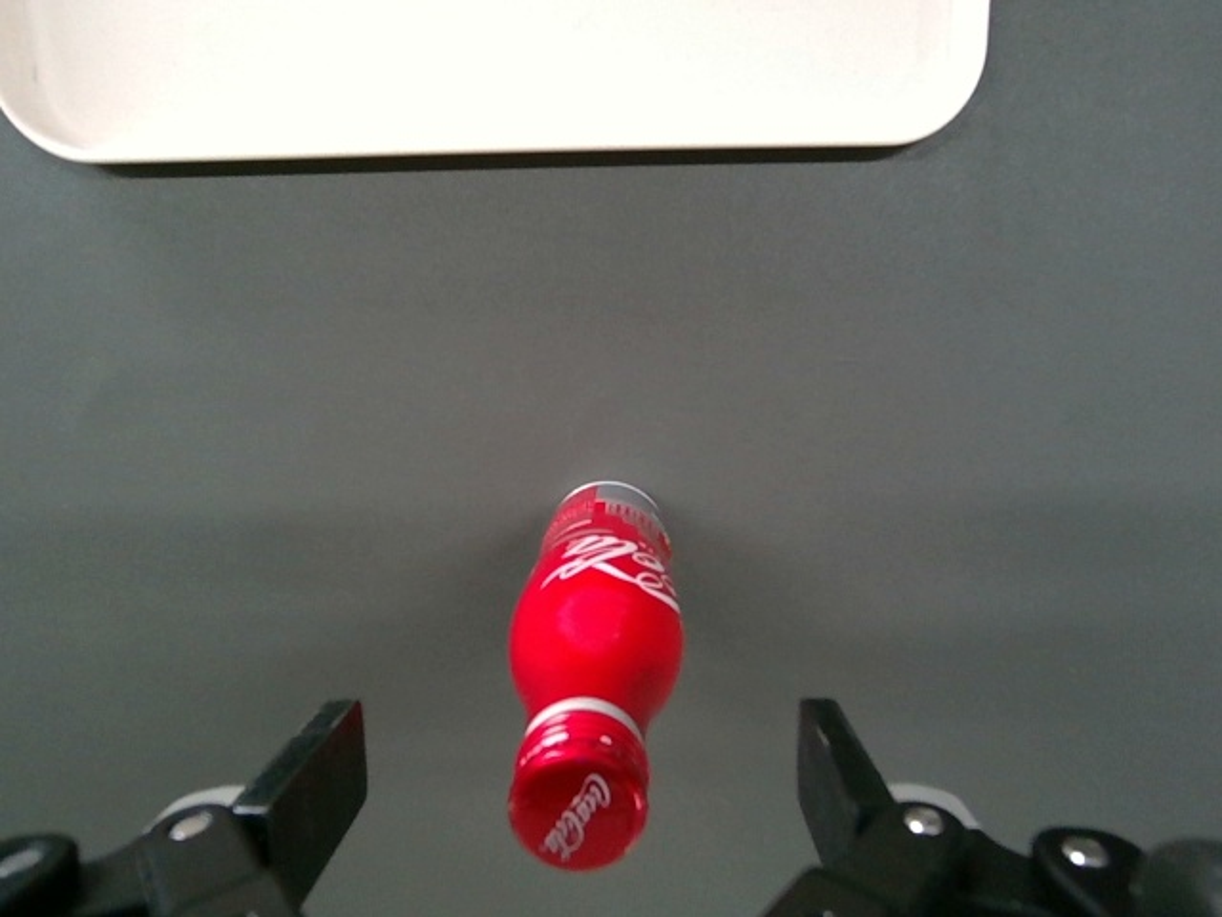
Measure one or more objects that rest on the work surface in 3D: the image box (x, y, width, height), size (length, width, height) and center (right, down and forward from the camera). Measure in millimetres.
red Coca-Cola bottle: [508, 481, 176, 388], [47, 41, 180], [-5, 42, 234] mm

